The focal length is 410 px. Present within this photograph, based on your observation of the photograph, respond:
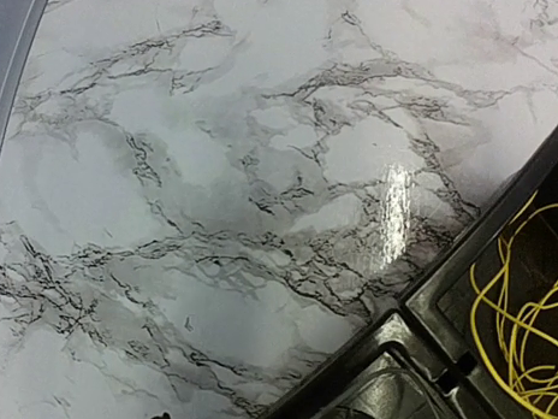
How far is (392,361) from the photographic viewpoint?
135 millimetres

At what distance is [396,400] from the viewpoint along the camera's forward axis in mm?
199

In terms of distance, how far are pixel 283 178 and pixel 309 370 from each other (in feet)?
0.354

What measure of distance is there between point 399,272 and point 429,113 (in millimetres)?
96

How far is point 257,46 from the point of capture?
0.816ft

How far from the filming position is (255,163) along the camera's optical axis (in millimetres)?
234

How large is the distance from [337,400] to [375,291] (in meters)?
0.090

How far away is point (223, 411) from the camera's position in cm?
21.0

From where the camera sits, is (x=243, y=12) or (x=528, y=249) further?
(x=243, y=12)

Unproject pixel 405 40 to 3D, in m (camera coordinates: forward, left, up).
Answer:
(0.240, -0.083, 0.109)

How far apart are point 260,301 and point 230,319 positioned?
0.065ft

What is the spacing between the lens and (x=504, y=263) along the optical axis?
204 mm

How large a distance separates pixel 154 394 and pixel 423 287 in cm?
16.8

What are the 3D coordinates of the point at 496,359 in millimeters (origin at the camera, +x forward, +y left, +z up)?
(194, -122, -81)

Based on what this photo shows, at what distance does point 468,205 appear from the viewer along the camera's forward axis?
0.218 meters

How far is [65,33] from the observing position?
27.0 centimetres

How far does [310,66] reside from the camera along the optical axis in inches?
9.55

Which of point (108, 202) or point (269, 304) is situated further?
point (108, 202)

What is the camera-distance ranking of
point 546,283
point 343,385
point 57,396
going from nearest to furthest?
1. point 343,385
2. point 546,283
3. point 57,396

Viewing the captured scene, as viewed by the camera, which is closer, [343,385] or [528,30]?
[343,385]

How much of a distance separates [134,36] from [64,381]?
242mm

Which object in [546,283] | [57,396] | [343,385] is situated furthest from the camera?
[57,396]

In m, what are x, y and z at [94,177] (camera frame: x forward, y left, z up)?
(0.243, 0.119, 0.021)
